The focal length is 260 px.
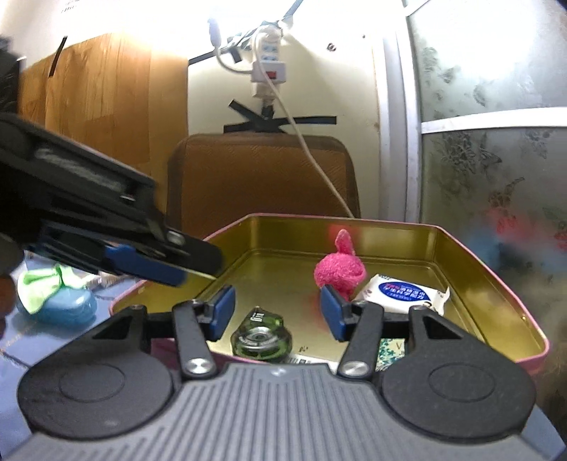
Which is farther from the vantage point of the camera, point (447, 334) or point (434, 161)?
point (434, 161)

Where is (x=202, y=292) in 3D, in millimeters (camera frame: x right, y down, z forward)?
(-83, 73, 284)

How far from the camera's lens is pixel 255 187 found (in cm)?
47.0

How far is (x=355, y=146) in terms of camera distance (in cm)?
52.1

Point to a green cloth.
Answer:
[39,284]

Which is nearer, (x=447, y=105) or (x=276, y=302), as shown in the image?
(x=276, y=302)

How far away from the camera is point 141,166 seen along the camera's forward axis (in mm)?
490

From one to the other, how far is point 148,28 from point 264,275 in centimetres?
58.2

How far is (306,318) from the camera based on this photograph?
0.259 meters

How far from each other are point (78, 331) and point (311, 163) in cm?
43.8

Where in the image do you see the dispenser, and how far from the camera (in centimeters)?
[260,337], 17.0 centimeters

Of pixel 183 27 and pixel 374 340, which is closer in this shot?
pixel 374 340

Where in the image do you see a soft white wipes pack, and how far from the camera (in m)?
(400,291), 0.265 m

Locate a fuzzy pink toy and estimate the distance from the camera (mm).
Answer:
(338, 271), 267 mm

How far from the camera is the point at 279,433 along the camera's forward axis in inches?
1.47

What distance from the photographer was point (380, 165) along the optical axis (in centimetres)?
52.9

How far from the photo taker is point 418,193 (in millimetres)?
465

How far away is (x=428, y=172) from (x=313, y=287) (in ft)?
1.056

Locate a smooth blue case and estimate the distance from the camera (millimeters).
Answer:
[66,305], 203 millimeters

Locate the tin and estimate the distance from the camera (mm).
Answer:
(461,248), 253 mm

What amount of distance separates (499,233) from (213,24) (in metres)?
0.566

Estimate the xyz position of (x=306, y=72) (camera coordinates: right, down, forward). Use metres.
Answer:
(0.061, -0.321, 0.478)

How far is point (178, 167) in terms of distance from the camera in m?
0.479
